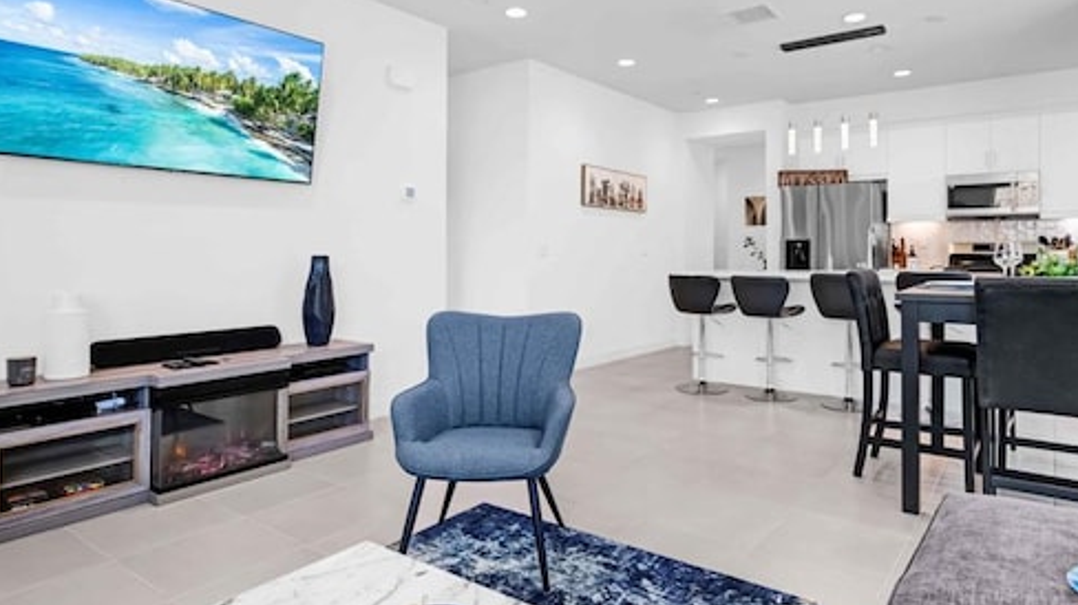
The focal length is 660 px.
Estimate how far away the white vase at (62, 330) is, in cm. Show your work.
Opposite edges: (65, 291), (65, 380)
Actual size ≈ 38.1 cm
Size in pixels = 380 − 291 = 89 px
Distance from the camera = focal length × actual size / size in pixels = 660 × 38.1 / 89 = 282.5 cm
